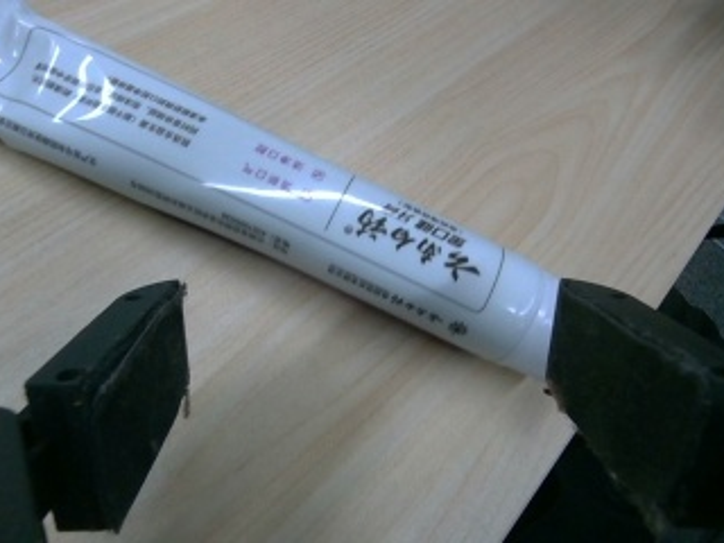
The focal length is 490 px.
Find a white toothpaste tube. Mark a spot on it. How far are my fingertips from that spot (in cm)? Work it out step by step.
Where the fingertips would meet: at (372, 304), depth ≈ 11.4 cm
White toothpaste tube: at (28, 84), depth ≈ 13.5 cm
Ahead = object depth - fingertip depth = 13.5 - 11.4 = 2.1 cm
Right of the fingertips ≈ -9.3 cm
Down from the fingertips ≈ -5.9 cm
Distance = sqrt(ahead^2 + right^2 + down^2) = sqrt(2.1^2 + (-9.3)^2 + (-5.9)^2) = 11.2 cm
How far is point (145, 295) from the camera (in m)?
0.086
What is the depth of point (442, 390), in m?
0.140
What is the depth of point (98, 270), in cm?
13.3
